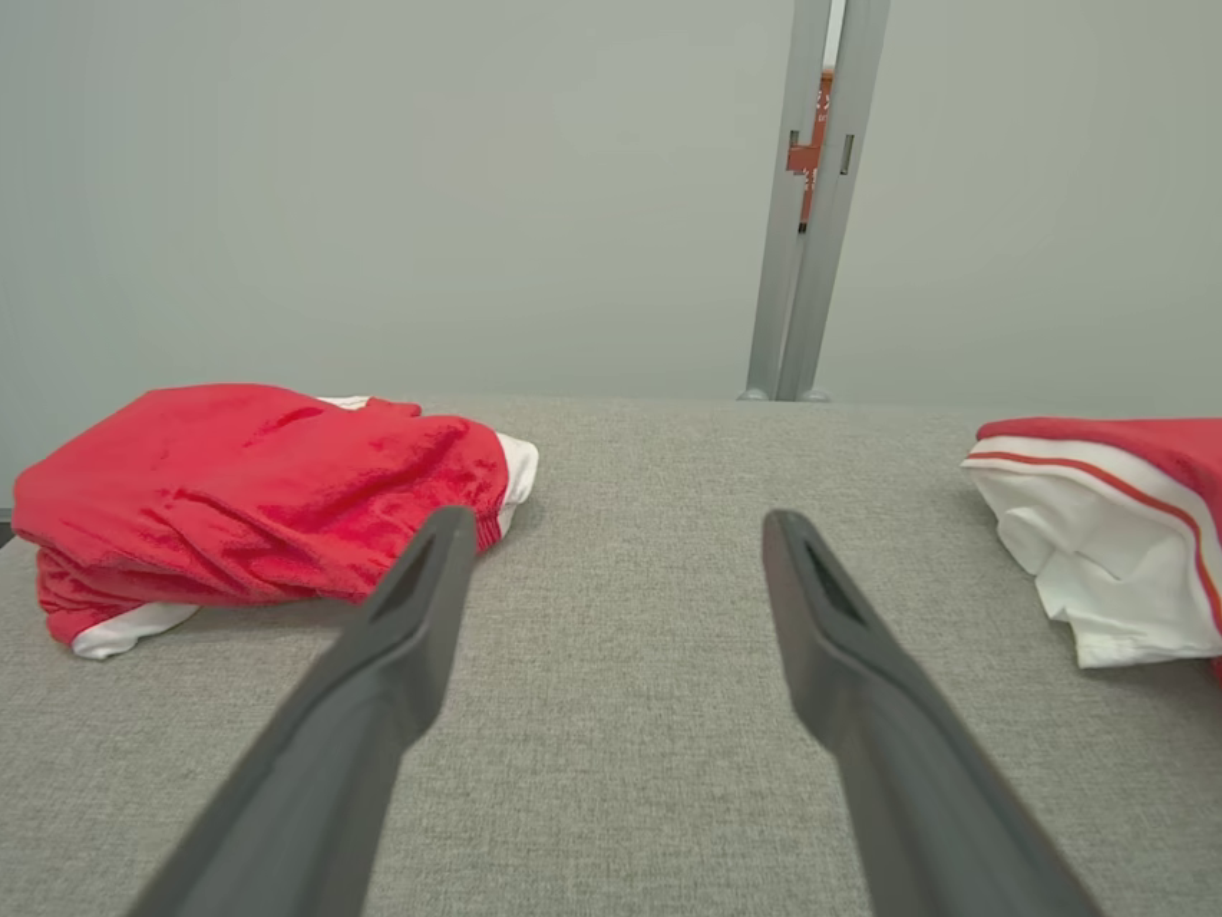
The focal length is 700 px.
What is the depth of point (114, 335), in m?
0.730
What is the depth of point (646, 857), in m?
0.195
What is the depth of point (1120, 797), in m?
0.209
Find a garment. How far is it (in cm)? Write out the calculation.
Position in the image: (243, 492)
Opposite edges: (38, 545), (508, 437)
Span in the image = sqrt((508 - 38)**2 + (545 - 437)**2) = 482 px
True span ~ 17.7 cm
Distance from the camera = focal length * true span / span in the image = 700 * 17.7 / 482 = 25.7 cm
